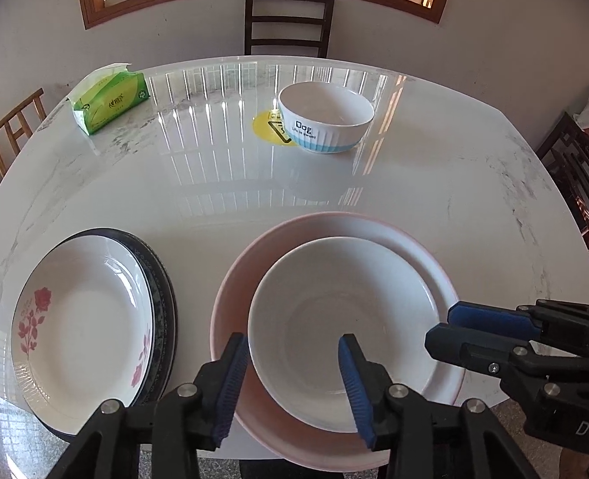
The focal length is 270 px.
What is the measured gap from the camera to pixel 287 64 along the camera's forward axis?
1.606ft

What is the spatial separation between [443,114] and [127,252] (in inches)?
23.31

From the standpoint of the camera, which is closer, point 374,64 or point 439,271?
point 439,271

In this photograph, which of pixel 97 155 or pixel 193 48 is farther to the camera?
pixel 193 48

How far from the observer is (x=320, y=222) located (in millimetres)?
168

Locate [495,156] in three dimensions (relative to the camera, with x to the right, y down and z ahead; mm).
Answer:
(403, -182, 408)

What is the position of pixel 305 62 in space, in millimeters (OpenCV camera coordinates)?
(24, -400, 506)

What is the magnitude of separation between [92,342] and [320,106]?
1.227ft

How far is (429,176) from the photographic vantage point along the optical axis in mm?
328

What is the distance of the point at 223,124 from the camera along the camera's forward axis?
1.136ft

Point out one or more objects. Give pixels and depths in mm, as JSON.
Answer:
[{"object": "pink bowl", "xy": [427, 255], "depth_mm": 161}]

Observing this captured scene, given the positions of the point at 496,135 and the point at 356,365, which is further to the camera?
the point at 496,135

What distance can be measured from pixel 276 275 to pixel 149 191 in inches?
8.29

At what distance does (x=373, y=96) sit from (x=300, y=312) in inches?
17.47

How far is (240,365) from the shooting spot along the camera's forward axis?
0.316ft

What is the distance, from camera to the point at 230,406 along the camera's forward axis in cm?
7.6

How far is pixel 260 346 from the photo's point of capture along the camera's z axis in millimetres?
136

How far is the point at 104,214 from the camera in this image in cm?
25.1
